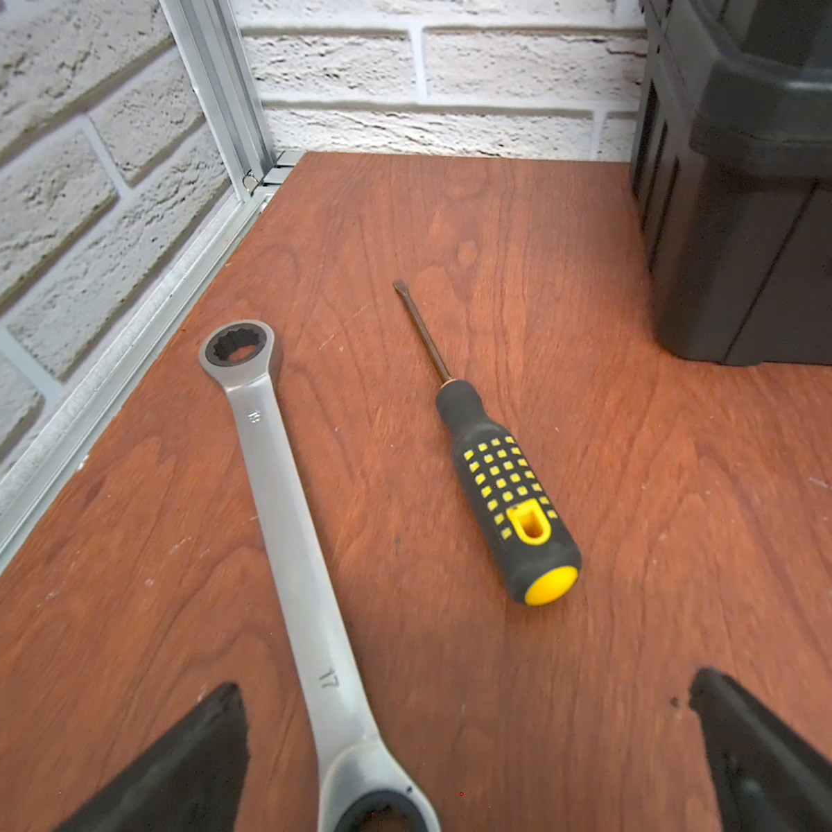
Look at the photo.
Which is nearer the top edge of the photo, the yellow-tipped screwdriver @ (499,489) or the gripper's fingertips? the yellow-tipped screwdriver @ (499,489)
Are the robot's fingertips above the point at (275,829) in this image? yes
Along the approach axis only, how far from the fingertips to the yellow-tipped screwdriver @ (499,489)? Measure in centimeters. about 6.7 centimeters
